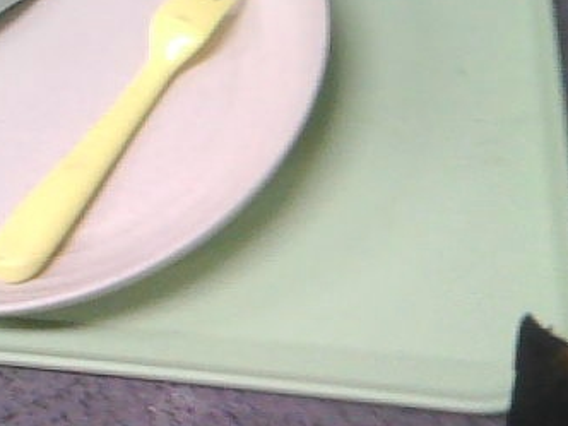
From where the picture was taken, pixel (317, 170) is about 11.8 inches away.
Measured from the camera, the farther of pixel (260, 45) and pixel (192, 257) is pixel (260, 45).
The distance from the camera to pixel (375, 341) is 10.4 inches.
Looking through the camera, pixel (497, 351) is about 10.3 inches away.
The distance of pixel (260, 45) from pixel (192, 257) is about 3.8 inches.
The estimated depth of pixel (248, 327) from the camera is 10.6 inches.
